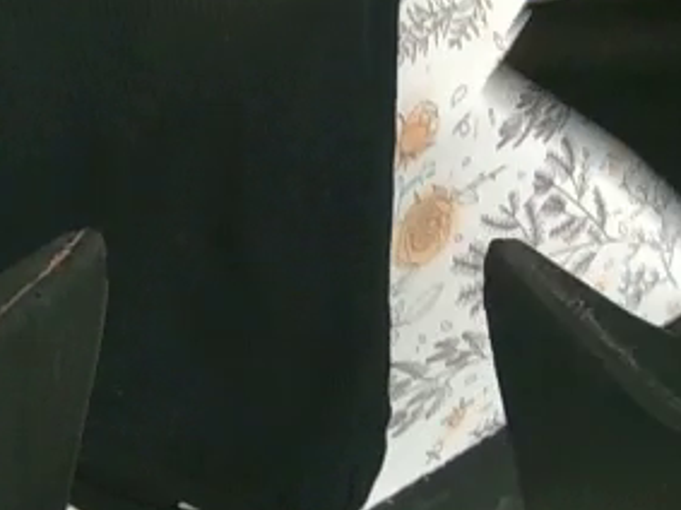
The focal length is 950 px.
> Do you think the surface at x=381, y=176 or the surface at x=564, y=15 is closer to the camera?
the surface at x=564, y=15
> Do you think the surface at x=530, y=345 or the surface at x=85, y=458 is closer to the camera?
the surface at x=530, y=345
> Do you think the surface at x=328, y=417 or the surface at x=34, y=285 is closer to the camera?
the surface at x=34, y=285
